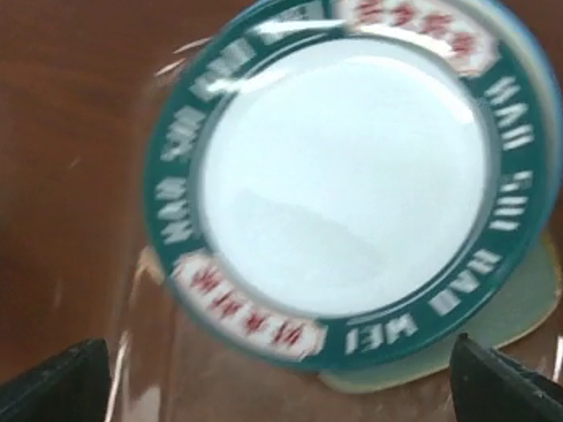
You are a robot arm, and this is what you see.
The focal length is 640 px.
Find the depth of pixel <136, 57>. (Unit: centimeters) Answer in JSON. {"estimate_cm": 46.0}
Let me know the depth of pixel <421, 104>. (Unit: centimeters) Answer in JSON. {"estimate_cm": 31.0}
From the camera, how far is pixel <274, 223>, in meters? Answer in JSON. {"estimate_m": 0.314}
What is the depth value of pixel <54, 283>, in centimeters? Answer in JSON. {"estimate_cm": 42.5}
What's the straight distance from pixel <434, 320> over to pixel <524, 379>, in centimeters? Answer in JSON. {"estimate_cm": 17.1}
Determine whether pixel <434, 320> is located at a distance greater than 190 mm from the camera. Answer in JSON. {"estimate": true}
